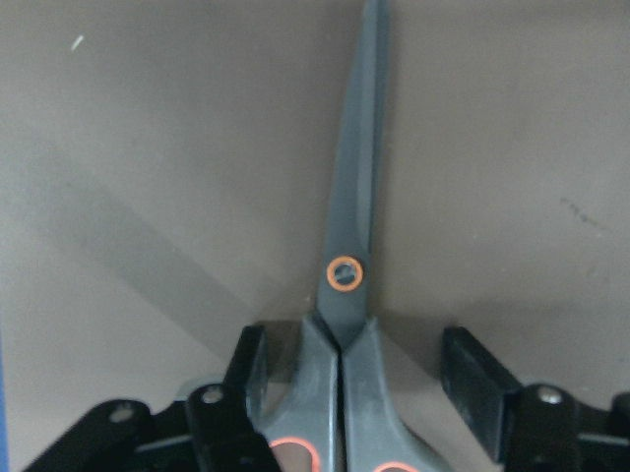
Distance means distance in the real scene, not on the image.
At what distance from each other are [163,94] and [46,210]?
0.181 ft

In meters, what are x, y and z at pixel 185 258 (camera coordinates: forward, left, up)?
(0.151, 0.045, -0.008)

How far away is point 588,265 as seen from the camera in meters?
0.145

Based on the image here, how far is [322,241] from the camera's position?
0.484 feet

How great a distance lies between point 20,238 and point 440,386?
0.488 ft

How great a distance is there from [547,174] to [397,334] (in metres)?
0.069

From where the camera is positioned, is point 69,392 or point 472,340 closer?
point 472,340

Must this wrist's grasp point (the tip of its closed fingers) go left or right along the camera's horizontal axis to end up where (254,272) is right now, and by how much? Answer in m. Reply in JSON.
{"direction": "left", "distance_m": 0.034}

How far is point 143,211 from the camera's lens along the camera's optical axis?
0.149m

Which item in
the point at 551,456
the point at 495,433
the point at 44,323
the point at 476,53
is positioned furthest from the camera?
the point at 44,323

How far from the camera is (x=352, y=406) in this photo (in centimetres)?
14.4

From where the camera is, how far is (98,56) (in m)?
0.141

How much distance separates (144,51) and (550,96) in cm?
12.3

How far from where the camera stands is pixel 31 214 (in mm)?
151

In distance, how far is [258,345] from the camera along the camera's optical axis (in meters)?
0.139

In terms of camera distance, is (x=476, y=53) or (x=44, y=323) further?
(x=44, y=323)

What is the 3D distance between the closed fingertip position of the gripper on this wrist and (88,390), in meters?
0.095

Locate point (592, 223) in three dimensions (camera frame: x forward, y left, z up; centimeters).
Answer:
(14.2, -8.3, 0.3)

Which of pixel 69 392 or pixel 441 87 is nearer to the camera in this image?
pixel 441 87

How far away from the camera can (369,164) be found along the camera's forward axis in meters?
0.140

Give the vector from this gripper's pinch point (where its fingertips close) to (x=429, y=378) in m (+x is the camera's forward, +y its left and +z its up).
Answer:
(-0.005, -0.024, -0.009)

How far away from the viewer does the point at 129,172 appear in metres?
0.147

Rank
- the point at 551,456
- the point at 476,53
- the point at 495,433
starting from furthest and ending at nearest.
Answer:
the point at 476,53 → the point at 495,433 → the point at 551,456

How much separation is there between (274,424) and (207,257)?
57 millimetres

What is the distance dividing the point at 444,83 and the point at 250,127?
0.197ft

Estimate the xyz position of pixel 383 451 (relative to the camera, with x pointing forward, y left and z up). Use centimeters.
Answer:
(14.3, -1.9, -6.8)

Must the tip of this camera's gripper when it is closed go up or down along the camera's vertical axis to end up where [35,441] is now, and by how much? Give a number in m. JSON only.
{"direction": "down", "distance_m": 0.036}
